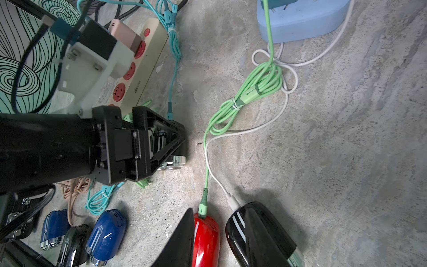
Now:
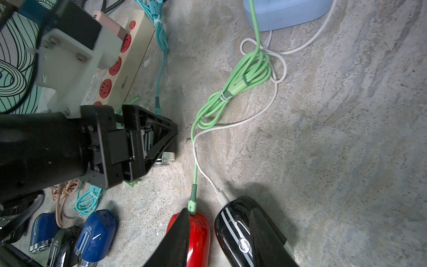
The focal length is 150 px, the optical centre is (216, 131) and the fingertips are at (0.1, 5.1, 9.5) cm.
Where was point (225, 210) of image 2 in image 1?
[236, 215]
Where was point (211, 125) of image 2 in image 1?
[222, 132]
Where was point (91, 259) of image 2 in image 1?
[101, 257]
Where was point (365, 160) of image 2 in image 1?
[374, 171]
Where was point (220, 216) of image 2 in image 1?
[231, 220]
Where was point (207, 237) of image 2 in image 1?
[217, 240]
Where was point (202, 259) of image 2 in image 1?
[212, 261]
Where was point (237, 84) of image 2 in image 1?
[250, 93]
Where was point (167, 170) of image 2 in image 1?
[177, 173]
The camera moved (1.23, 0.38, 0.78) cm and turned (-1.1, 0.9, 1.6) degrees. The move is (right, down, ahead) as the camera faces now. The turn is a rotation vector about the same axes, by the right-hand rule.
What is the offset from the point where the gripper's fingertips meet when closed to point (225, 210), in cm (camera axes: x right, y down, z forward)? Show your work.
In image 1: (236, 215)
Lens distortion: small
Without the rotation = (236, 215) rotated by (1.1, -0.9, -1.6) degrees = (236, 211)
Parallax in x = 236 - 225 = 11 px
Pixels from centre = 236 - 216 = 20 px
Depth = (focal length * move right - pixels from centre * move ahead) / parallax = (150 * 1.23 - 20 * 0.78) / 11 = (184.5 - 15.6) / 11 = 168.9 / 11 = 15.4 cm
Right of the camera ≈ 0.8 cm
Down from the camera ≈ 7.5 cm
Offset = (right, down, depth) - fingertips = (0.8, 7.5, 15.4) - (0.1, 5.1, 9.5) = (0.7, 2.4, 5.9) cm
Would closing now pinch that exact spot? no
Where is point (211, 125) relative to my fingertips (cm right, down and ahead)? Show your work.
In image 1: (222, 132)
Lens distortion: small
Without the rotation = (222, 132) rotated by (1.1, -0.9, -1.6) degrees = (220, 129)
Parallax in x = 220 - 211 = 9 px, too small to triangulate
Depth by eye ≈ 19.5 cm
Right of the camera = (x - centre x) * depth / focal length = (211 - 216) * 19.5 / 150 = -0.7 cm
Down from the camera = (y - centre y) * depth / focal length = (125 - 131) * 19.5 / 150 = -0.8 cm
Offset = (right, down, depth) - fingertips = (-0.7, -0.8, 19.5) - (0.1, 5.1, 9.5) = (-0.8, -5.9, 10.0) cm
Would closing now pinch that exact spot? no
